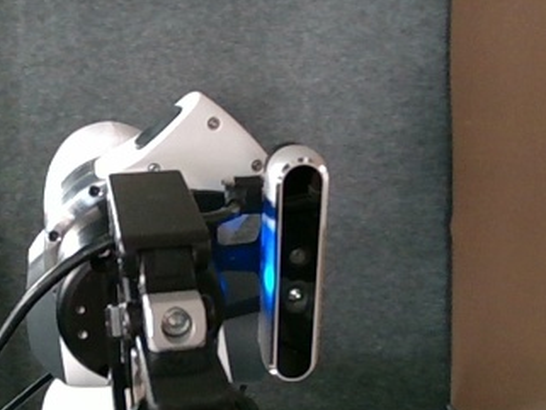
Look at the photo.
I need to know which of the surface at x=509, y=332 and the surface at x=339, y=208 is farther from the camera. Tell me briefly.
I'd go with the surface at x=339, y=208.
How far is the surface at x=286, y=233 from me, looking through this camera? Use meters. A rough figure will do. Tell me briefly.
About 0.3 m from the camera.
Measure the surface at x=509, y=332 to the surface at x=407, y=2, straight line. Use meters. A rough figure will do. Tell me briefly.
I get 0.7 m.
